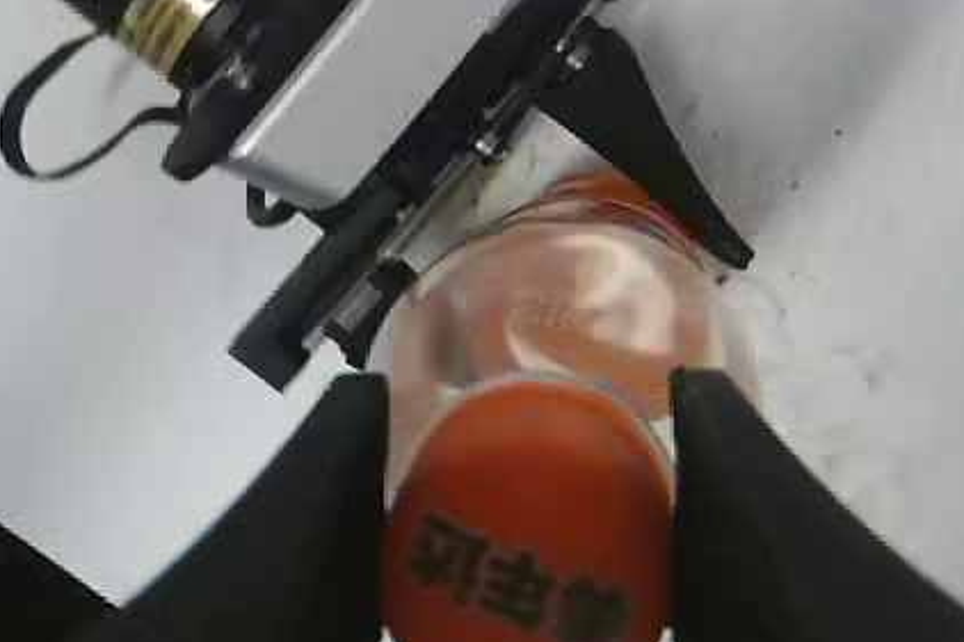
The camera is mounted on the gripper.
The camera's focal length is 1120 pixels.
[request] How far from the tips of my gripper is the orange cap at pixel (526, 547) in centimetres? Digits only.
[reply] 2.0
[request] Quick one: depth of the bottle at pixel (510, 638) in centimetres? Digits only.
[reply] 10.1
